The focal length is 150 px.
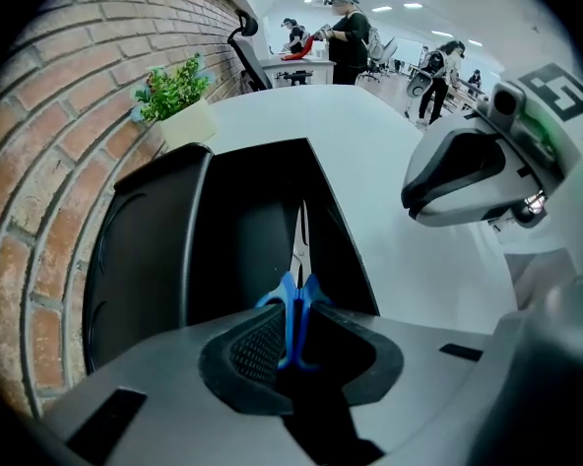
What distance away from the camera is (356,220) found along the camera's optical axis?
160 mm

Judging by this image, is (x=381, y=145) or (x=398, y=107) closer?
(x=381, y=145)

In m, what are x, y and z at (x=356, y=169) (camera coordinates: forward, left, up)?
(0.194, -0.093, 0.091)

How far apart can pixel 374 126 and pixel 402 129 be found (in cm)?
7.6

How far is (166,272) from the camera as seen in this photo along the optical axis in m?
0.074

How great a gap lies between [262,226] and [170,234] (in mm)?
92

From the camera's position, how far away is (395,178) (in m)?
0.184

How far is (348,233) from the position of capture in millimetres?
84

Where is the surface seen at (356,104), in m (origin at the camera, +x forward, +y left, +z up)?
(0.303, -0.173, 0.345)

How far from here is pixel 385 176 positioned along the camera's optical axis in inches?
7.31

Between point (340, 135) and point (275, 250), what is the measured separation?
240mm

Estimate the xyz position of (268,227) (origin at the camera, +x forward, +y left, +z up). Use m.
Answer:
(0.161, 0.025, 0.006)

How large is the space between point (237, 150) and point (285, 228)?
9.3cm

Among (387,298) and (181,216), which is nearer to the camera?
(181,216)

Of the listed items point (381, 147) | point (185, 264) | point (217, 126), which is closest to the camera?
point (185, 264)

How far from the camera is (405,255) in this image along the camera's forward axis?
13.7 cm

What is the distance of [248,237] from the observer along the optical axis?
6.20 inches

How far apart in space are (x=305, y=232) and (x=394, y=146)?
248 mm

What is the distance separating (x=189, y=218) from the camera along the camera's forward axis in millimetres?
89

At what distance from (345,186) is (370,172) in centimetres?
5.3

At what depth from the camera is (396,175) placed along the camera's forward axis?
0.186m

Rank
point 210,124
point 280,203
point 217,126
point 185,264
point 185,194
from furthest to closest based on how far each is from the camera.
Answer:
point 217,126
point 210,124
point 280,203
point 185,194
point 185,264

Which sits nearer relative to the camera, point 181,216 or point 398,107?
point 181,216
